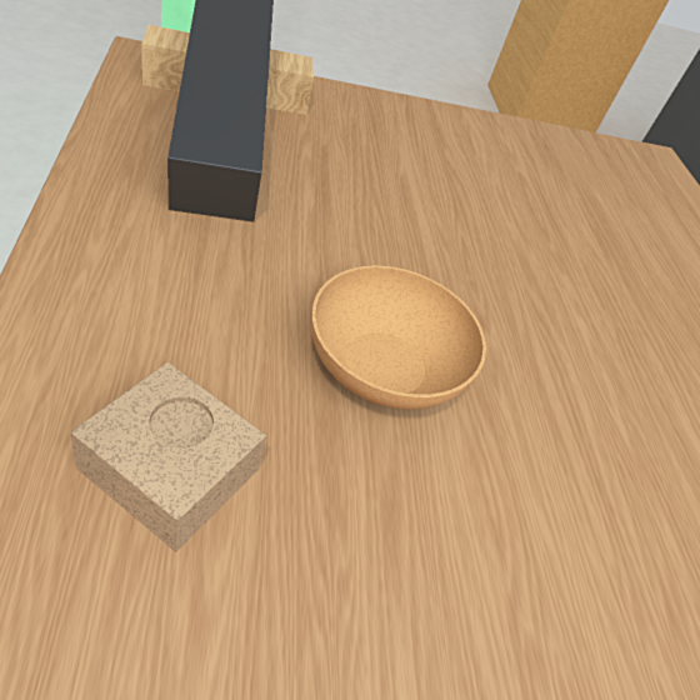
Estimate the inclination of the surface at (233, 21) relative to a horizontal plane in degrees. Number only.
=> 12
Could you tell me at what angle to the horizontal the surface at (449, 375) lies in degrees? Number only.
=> 41
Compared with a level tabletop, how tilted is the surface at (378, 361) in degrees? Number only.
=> 0
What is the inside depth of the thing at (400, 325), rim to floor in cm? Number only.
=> 3.1
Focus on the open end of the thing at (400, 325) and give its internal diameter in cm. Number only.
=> 9.5
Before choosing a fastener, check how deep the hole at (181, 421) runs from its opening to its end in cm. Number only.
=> 0.4
